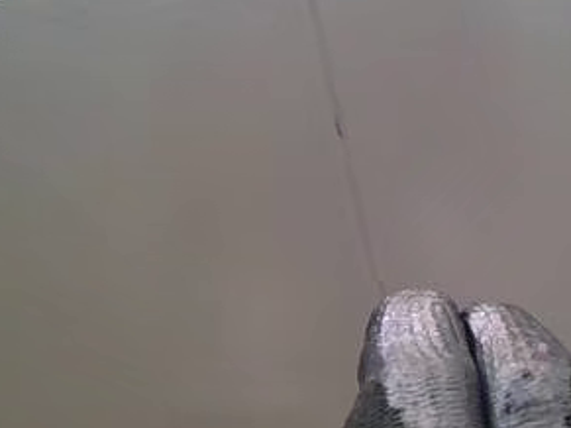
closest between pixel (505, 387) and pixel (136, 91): Pixel (505, 387)
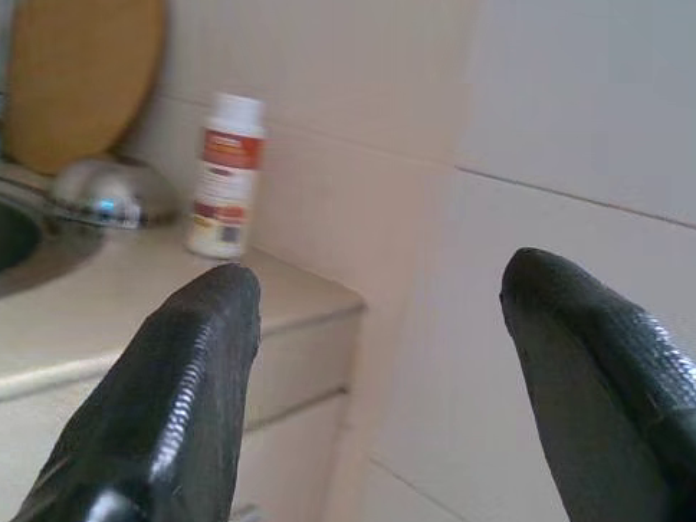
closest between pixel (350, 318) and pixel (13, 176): Pixel (350, 318)
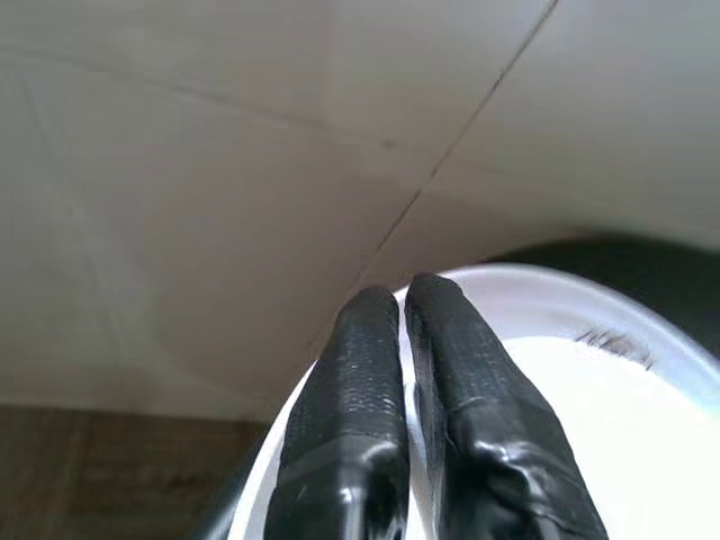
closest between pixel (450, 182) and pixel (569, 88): Pixel (569, 88)
